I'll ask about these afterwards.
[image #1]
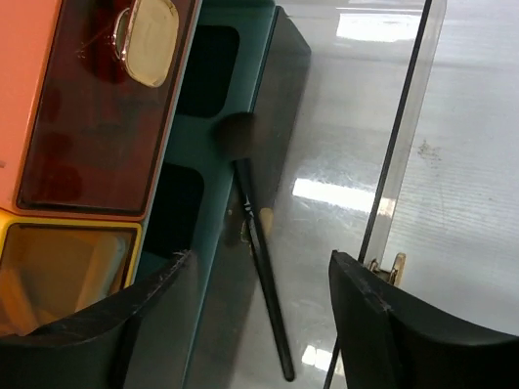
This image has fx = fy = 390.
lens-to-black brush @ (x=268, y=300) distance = 33.2 cm
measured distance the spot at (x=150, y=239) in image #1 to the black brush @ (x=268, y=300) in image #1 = 11.5 cm
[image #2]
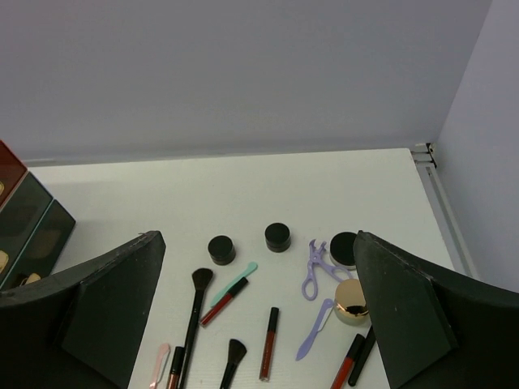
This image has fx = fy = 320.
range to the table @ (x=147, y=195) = 71.2 cm
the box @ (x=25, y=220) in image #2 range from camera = 55.1 cm
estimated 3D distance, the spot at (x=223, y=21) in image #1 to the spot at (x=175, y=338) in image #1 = 24.2 cm
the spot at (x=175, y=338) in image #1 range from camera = 11.3 cm
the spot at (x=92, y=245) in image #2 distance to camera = 63.9 cm
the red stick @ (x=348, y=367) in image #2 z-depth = 44.0 cm
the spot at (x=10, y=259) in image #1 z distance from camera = 14.2 cm
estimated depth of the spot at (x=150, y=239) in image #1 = 28.9 cm
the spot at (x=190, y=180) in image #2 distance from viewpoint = 72.5 cm
